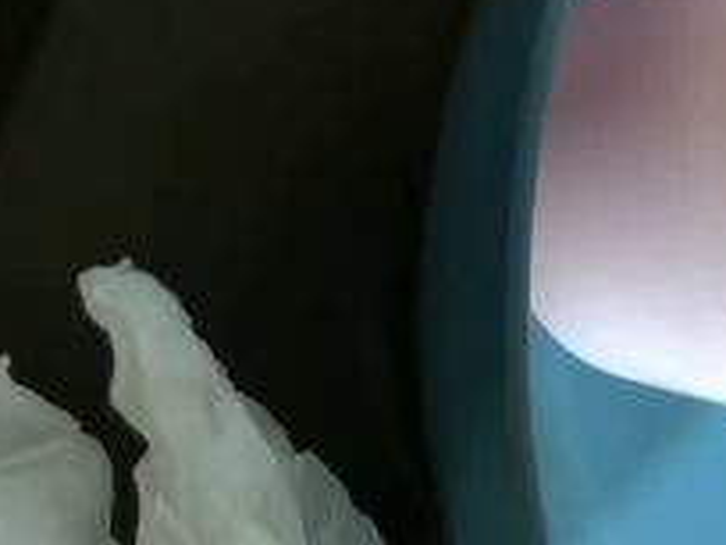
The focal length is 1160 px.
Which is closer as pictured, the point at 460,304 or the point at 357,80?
the point at 460,304

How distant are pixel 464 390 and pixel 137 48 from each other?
60 mm

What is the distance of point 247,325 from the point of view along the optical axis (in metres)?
0.152

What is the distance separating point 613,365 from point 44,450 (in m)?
0.077

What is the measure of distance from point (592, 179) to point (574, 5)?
0.031m

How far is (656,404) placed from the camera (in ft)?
0.605

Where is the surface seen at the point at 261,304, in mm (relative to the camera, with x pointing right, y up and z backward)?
(-14, -4, -153)

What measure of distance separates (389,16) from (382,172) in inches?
0.85

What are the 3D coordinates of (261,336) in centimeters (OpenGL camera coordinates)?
(-1.4, -0.9, -15.3)

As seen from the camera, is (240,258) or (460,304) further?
(240,258)

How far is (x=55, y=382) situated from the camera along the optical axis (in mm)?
139

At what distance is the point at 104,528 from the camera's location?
122mm

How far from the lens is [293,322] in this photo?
15.6 centimetres

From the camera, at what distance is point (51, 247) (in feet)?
0.458

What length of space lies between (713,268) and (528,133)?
0.026 m

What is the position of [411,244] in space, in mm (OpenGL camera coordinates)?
(6, 4, -165)

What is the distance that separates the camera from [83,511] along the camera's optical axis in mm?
121

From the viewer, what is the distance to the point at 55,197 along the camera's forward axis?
140 mm

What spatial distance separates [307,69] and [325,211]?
0.063ft

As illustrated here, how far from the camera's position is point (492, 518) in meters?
0.122
